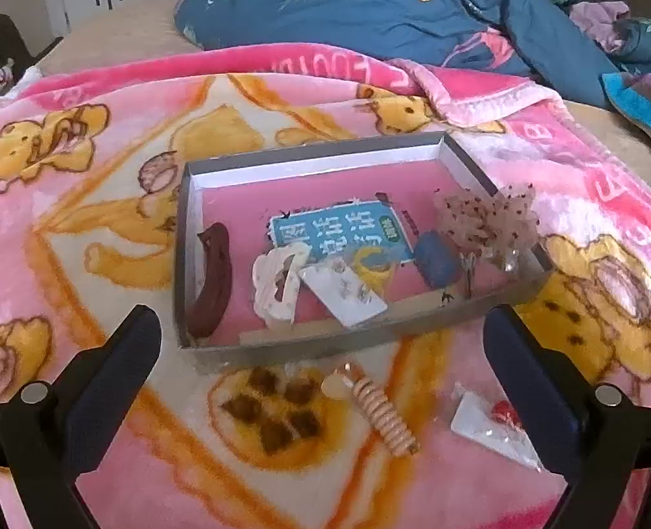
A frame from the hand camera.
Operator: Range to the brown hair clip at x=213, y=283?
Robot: 31 centimeters
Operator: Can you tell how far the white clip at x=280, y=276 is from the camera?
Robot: 31 centimeters
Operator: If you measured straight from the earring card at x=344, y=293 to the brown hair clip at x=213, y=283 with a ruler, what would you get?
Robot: 10 centimeters
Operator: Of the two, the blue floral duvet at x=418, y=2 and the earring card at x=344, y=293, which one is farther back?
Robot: the blue floral duvet
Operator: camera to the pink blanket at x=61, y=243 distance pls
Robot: 35 centimeters
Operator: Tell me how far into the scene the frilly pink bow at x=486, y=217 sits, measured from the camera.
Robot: 32 centimeters
